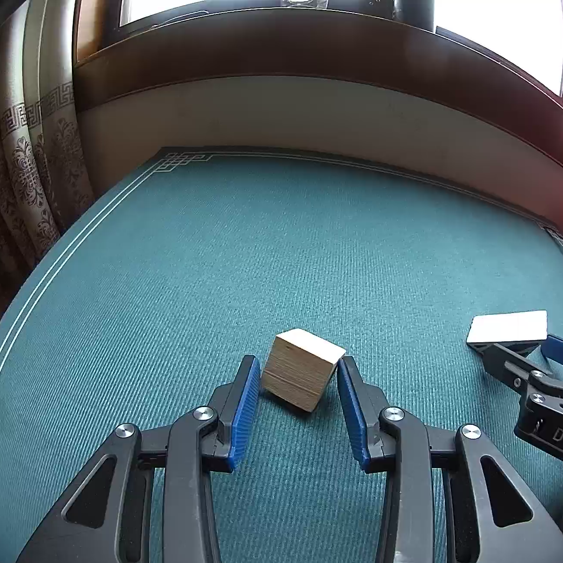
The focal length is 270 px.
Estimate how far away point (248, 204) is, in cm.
24.4
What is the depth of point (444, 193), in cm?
31.0
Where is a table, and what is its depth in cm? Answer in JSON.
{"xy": [252, 259], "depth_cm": 19.1}
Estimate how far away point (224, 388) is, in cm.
9.5
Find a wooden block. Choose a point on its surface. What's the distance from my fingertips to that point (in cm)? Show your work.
Where the fingertips would meet: pixel (295, 362), depth ≈ 13.1 cm
Wooden block: pixel (303, 372), depth ≈ 11.5 cm
Forward = object depth - fingertip depth = 11.5 - 13.1 = -1.6 cm
Right of the fingertips ≈ 0.4 cm
Down from the fingertips ≈ 0.1 cm
Distance = √(forward² + right² + down²) = √((-1.6)² + 0.4² + 0.1²) = 1.7 cm
